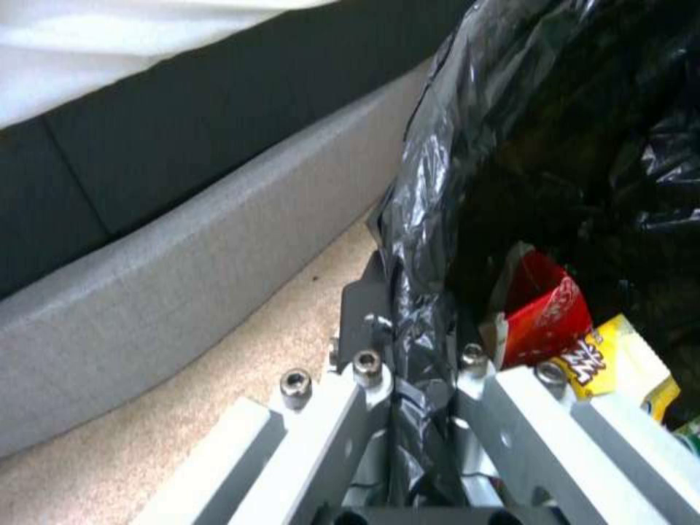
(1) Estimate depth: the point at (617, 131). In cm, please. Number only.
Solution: 18
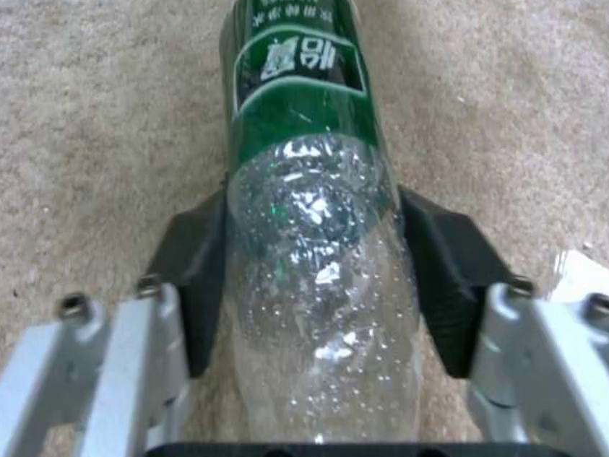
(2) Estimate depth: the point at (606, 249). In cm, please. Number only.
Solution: 19
